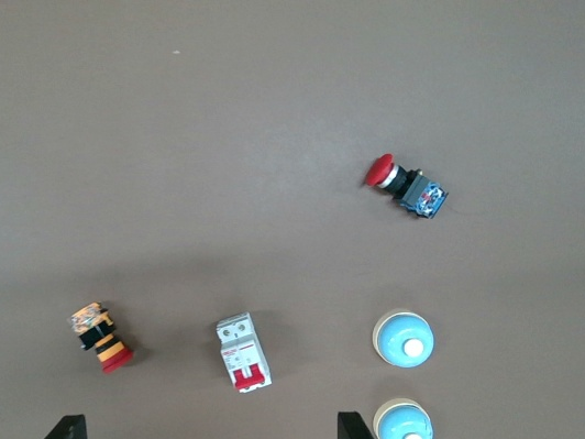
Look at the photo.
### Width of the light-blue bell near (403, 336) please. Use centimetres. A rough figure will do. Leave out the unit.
6

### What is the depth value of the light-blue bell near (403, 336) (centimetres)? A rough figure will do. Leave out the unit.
46

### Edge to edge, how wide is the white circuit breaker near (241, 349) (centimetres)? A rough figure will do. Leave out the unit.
4

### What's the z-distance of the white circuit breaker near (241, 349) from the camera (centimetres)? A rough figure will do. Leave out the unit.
43

